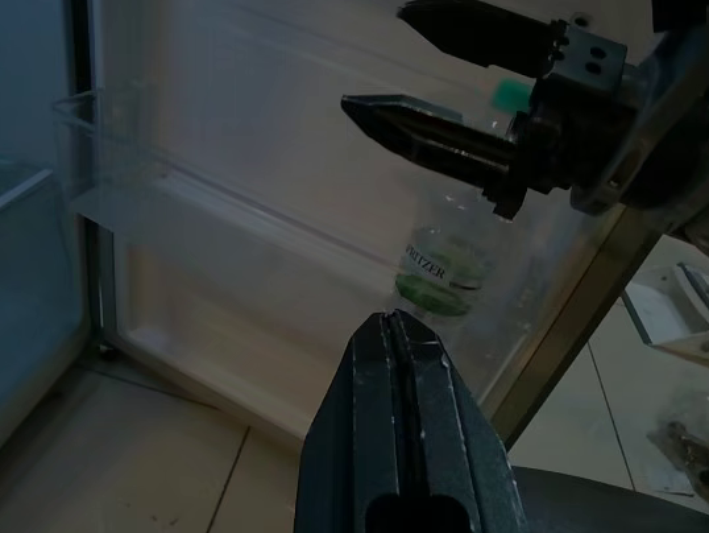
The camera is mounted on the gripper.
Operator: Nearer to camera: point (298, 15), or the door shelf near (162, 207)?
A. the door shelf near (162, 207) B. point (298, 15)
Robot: B.
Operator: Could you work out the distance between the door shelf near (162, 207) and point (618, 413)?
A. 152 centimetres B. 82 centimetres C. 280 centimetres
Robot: B.
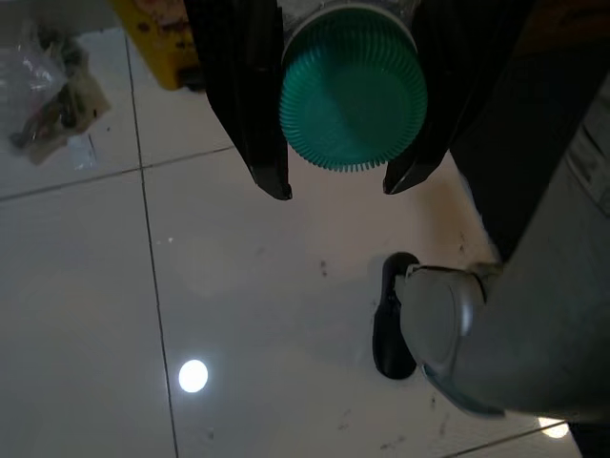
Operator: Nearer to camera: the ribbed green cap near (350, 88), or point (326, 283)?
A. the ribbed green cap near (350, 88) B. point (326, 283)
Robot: A.
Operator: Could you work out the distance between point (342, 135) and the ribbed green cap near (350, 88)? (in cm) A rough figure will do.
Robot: 1 centimetre
